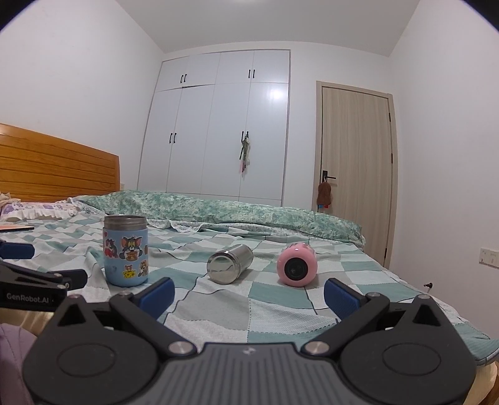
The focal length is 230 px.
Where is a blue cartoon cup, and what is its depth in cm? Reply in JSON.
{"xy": [125, 251], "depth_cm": 32.9}
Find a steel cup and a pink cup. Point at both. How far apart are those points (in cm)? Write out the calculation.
Steel cup: at (230, 263), depth ≈ 42.3 cm
Pink cup: at (297, 264), depth ≈ 43.6 cm
Difference across the image ≈ 12.7 cm
Depth difference = 43.6 − 42.3 = 1.3 cm
Total distance = √(difference across the image² + depth difference²) = √(12.7² + 1.3²) = 12.8 cm
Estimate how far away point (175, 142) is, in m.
2.48
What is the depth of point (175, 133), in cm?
247.6
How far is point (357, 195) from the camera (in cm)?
218.8
